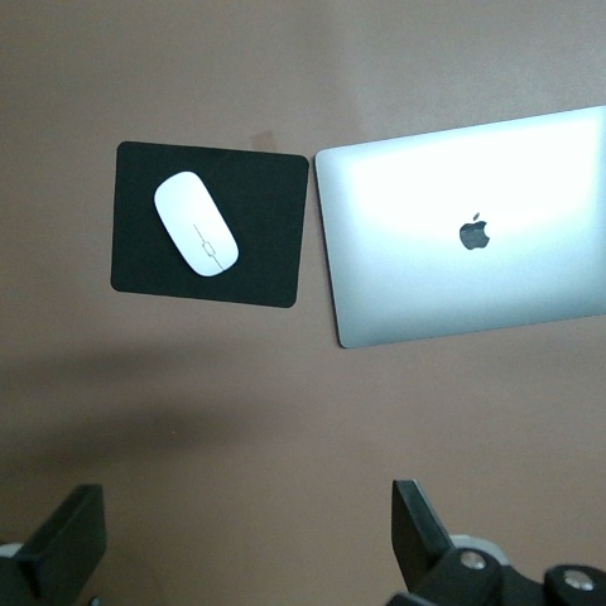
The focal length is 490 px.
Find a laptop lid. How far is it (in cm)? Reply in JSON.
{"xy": [475, 227], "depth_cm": 50.6}
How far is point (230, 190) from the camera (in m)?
0.521
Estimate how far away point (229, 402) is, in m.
0.555
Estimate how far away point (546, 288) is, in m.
0.512
